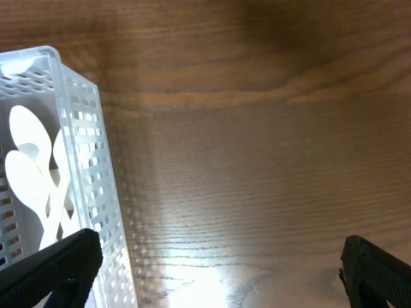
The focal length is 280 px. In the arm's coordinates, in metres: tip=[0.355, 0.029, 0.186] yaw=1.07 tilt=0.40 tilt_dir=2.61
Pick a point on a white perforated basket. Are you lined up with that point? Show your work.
White perforated basket: at (94, 154)
Going straight down, the gripper lands at: (217, 180)
Error right in the picture ≈ -0.109 m
Error up in the picture ≈ 0.028 m
Picture right, in the arm's axes = (cos(yaw), sin(yaw)) = (cos(1.07), sin(1.07)) = (0.480, 0.877)
Picture up, in the arm's axes = (-sin(yaw), cos(yaw)) = (-0.877, 0.480)
Move = error right × picture right + error up × picture up = -0.109 × (0.480, 0.877) + 0.028 × (-0.877, 0.480) = (-0.077, -0.082) m
New position = tip + move = (0.355, 0.029) + (-0.077, -0.082) = (0.278, -0.053) m
Distance to move = √((-0.077)² + (-0.082)²) = 0.112 m
Lined up (within 0.02 m)? 0.112 ≥ 0.02, so no
